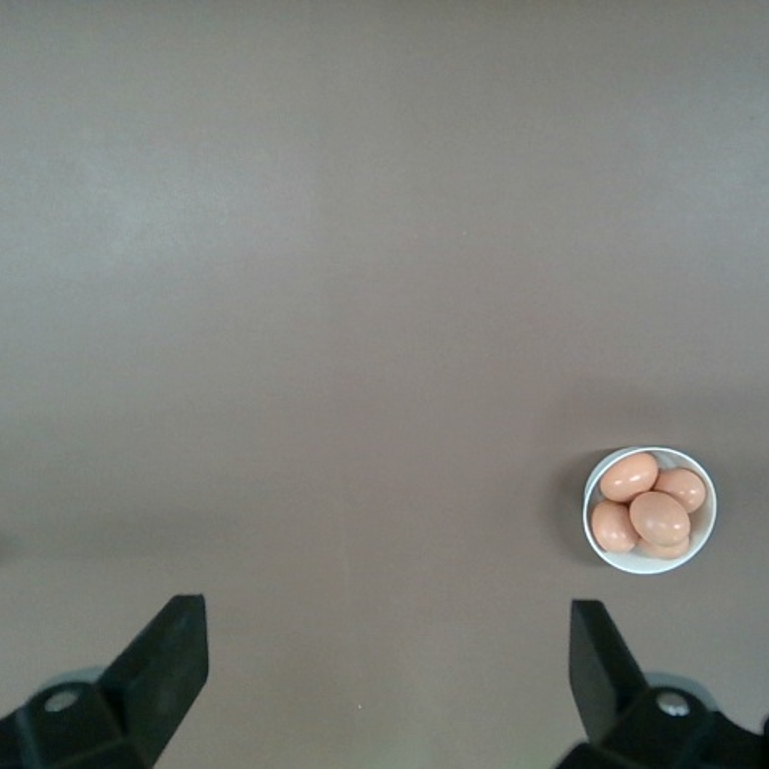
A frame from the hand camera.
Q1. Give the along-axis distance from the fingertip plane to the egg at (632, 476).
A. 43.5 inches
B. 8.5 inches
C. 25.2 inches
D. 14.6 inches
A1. D. 14.6 inches

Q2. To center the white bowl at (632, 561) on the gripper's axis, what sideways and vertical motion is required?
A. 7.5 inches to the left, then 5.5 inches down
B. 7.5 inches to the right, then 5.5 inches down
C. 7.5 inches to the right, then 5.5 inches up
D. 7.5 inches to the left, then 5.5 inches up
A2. B. 7.5 inches to the right, then 5.5 inches down

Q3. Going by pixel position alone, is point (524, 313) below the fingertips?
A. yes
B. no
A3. B. no

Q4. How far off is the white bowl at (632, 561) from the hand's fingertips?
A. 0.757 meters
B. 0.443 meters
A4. B. 0.443 meters

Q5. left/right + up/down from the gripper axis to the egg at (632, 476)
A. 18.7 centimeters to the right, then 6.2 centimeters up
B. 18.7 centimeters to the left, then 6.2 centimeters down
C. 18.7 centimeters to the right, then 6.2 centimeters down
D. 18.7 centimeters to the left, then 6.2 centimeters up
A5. C. 18.7 centimeters to the right, then 6.2 centimeters down

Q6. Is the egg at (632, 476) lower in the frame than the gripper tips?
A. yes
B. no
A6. B. no

